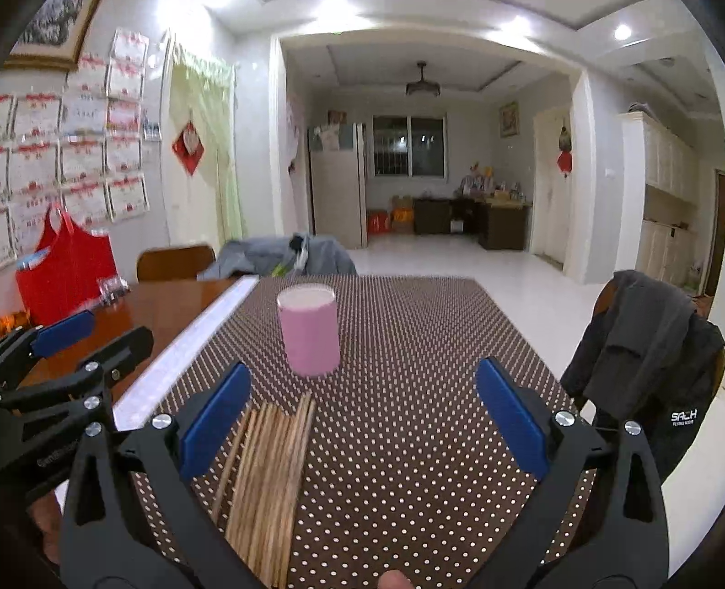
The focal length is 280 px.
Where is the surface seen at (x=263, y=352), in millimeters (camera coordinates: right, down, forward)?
(-163, 96, 442)

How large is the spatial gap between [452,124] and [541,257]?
2.540 m

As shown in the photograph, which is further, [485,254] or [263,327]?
[485,254]

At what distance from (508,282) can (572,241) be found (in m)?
0.932

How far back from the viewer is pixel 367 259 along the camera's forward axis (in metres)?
3.183

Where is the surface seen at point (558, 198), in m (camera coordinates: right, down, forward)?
(2.353, -1.130, 2.662)

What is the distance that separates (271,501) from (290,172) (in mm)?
2694

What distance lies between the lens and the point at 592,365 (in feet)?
1.732

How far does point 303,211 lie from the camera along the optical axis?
307.2cm

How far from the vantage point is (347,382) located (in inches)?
15.01

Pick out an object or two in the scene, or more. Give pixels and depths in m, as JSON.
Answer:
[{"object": "pink cup", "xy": [310, 330], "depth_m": 0.365}, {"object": "dotted brown cloth", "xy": [408, 387], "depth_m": 0.366}, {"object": "wooden table", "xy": [147, 314], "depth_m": 0.563}]

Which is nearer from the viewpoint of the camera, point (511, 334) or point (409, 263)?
point (511, 334)

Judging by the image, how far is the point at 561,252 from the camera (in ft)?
9.018

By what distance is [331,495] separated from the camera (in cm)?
21.9

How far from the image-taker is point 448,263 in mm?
2937

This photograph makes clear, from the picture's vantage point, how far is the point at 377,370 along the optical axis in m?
0.401

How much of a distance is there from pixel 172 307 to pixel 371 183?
423.9 centimetres

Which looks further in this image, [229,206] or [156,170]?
[229,206]
